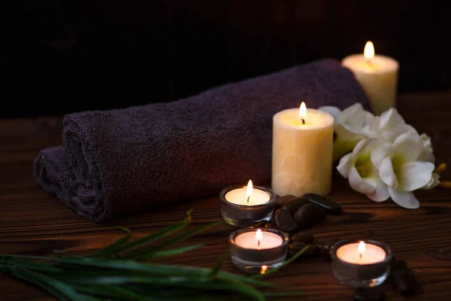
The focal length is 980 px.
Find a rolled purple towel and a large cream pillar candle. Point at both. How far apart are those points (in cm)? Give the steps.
Rolled purple towel: pixel (183, 142), depth ~ 89.7 cm
Large cream pillar candle: pixel (302, 151), depth ~ 90.8 cm
Difference in the image plane ~ 11.0 cm
Depth difference = 90.8 - 89.7 = 1.1 cm
Distance = sqrt(difference in the image plane**2 + depth difference**2) = sqrt(11.0**2 + 1.1**2) = 11.1 cm
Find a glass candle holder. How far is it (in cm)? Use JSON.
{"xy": [361, 262], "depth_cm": 78.1}
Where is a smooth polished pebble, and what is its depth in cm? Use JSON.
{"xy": [325, 203], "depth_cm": 89.3}
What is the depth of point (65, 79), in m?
1.12
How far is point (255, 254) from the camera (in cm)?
78.6
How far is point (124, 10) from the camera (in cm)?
110.0
